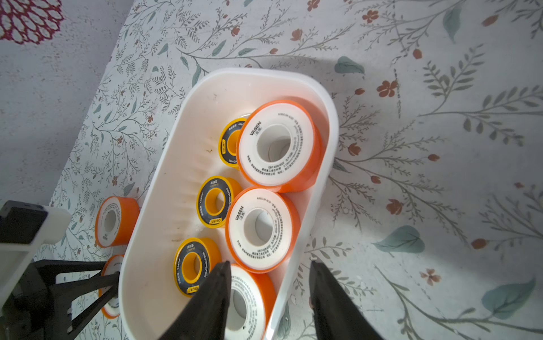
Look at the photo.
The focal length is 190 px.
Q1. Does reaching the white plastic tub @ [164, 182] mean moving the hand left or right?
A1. left

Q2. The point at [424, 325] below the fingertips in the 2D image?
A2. yes

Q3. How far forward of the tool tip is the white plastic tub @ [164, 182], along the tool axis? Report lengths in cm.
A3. 11.0

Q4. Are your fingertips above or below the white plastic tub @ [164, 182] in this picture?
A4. below

